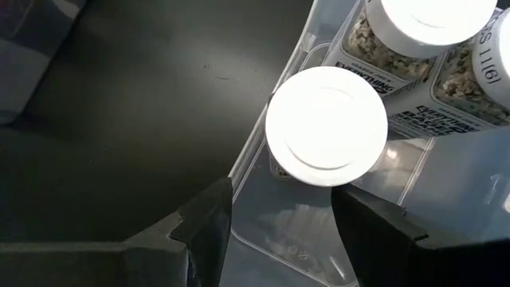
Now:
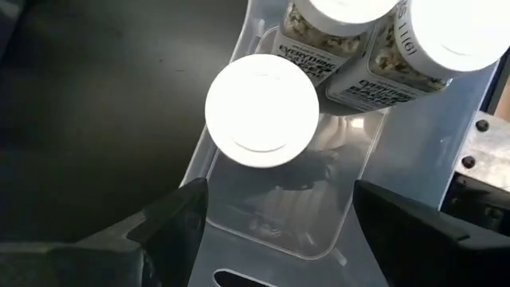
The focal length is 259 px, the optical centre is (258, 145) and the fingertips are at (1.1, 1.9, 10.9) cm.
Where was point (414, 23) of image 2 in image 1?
[502, 50]
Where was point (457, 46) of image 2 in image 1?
out of view
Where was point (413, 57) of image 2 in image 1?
[495, 85]
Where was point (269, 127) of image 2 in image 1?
[333, 144]
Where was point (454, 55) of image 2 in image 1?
out of view
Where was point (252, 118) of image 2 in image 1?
[315, 132]
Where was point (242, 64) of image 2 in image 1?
[311, 75]
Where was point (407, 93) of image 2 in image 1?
[470, 124]
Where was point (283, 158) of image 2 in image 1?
[344, 178]
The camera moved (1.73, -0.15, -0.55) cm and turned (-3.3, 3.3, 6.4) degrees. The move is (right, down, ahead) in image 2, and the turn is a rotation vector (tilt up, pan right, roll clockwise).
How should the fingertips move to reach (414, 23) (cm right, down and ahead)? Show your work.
Match in image 1: (502, 50)
Lens distortion: small
Without the rotation = (502, 50) rotated by (3.3, -3.3, -6.4) degrees = (469, 13)
Shift in x = 469 - 414 = 55 px
Pixels from centre = 469 - 258 = 211 px
Depth = (focal length * move right - pixels from centre * move ahead) / shift = (259 * 1.73 - 211 * (-0.55)) / 55 = (448.07 - (-116.05)) / 55 = 564.12 / 55 = 10.3 cm
Right of the camera = (x - centre x) * depth / focal length = (414 - 258) * 10.3 / 259 = 6.2 cm
Down from the camera = (y - centre y) * depth / focal length = (23 - 145) * 10.3 / 259 = -4.9 cm
Offset = (right, down, depth) - fingertips = (6.2, -4.9, 10.3) - (1.1, 1.9, 10.9) = (5.1, -6.8, -0.6) cm
Would the fingertips close on that exact spot? no
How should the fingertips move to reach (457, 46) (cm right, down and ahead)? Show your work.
Match in image 1: out of view, so can't triangulate
Depth by eye ~ 10.4 cm
Right of the camera = (x - centre x) * depth / focal length = (457 - 258) * 10.4 / 259 = 8.0 cm
Down from the camera = (y - centre y) * depth / focal length = (46 - 145) * 10.4 / 259 = -4.0 cm
Offset = (right, down, depth) - fingertips = (8.0, -4.0, 10.4) - (1.1, 1.9, 10.9) = (6.9, -5.9, -0.5) cm
Would the fingertips close on that exact spot? no
